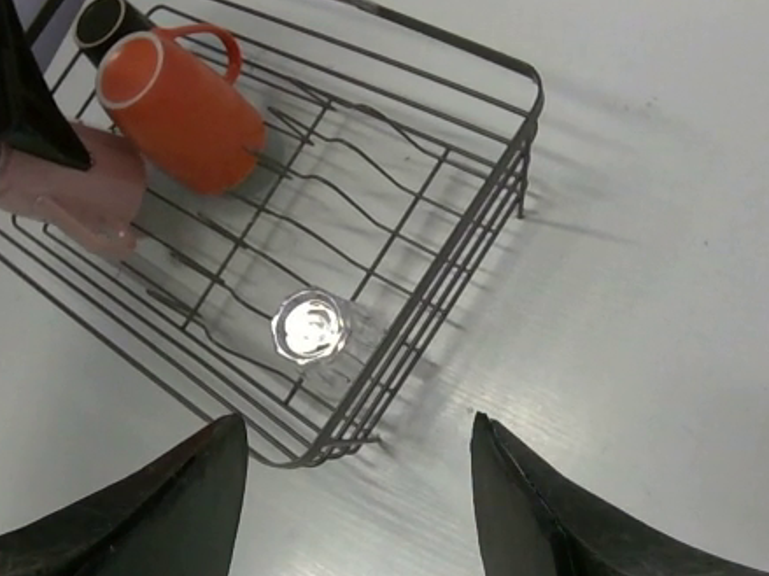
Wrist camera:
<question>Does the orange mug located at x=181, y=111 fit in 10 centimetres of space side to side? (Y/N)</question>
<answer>Y.</answer>
